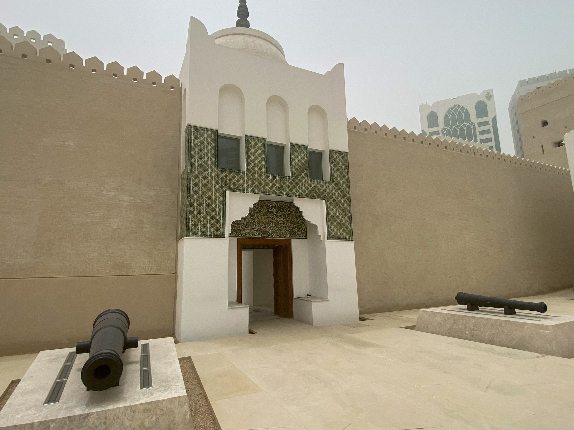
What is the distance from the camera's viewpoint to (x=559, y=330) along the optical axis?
13.6ft

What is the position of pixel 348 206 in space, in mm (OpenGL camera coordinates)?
(1293, 188, -7086)

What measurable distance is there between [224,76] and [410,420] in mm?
5904

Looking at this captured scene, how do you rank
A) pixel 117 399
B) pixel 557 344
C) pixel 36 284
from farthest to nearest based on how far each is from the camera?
1. pixel 36 284
2. pixel 557 344
3. pixel 117 399

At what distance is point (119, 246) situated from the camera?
18.3 ft

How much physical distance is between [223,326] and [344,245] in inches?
114

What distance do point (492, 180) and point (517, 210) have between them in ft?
4.59

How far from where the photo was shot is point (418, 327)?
575cm

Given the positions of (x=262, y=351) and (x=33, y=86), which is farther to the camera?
(x=33, y=86)

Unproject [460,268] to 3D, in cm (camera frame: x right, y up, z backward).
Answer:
(479, -148, -928)

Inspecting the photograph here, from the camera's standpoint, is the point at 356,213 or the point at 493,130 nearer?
the point at 356,213

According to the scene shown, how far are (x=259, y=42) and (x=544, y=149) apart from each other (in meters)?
14.6

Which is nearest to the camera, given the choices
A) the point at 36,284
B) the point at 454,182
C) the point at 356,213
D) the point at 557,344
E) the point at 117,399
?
the point at 117,399

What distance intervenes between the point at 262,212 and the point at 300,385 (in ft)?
12.8

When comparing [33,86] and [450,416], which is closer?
[450,416]

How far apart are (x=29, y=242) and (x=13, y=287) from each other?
661 mm

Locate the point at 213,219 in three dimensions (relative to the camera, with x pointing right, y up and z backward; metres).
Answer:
(-1.24, -0.08, -5.66)

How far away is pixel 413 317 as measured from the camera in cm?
703

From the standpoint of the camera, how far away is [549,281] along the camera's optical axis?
1116 centimetres

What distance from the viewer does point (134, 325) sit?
5.55 metres

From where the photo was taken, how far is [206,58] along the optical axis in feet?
19.9

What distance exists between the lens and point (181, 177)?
6176mm

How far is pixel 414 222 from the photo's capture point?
8.79 m
